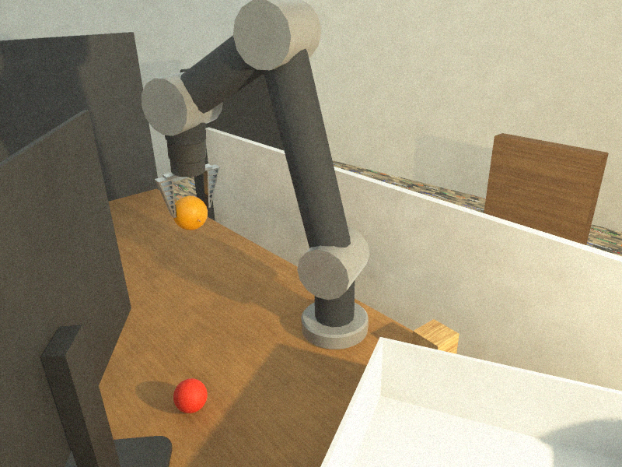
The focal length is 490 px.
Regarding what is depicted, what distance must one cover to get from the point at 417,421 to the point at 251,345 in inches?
13.88

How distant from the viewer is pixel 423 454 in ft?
2.405

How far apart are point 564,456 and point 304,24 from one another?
2.501ft

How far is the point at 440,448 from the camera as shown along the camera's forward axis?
741mm

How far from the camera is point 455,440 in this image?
29.71 inches

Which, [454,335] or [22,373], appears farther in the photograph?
[454,335]

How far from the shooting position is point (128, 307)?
2.768 feet

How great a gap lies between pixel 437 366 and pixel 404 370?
5.5cm

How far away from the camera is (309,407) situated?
82.6 cm

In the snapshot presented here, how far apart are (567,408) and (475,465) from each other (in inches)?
6.17

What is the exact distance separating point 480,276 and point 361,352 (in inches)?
12.53

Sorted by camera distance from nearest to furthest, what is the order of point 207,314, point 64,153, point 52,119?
point 64,153 → point 207,314 → point 52,119

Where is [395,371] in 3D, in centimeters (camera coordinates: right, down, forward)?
(13.8, 22.6, 80.8)

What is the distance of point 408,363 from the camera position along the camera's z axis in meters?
0.791

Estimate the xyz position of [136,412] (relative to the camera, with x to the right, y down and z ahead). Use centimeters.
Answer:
(-29.2, 29.8, 82.6)

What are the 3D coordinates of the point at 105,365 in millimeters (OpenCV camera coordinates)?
(-298, 191, 717)

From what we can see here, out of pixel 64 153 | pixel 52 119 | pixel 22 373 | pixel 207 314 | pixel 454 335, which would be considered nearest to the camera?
pixel 22 373

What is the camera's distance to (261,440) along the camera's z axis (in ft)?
2.513

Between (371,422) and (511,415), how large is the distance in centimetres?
21.5

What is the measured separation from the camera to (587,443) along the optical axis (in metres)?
0.725

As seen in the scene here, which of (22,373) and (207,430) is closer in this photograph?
(22,373)

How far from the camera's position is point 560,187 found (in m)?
2.020

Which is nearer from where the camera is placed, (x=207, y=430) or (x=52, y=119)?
(x=207, y=430)
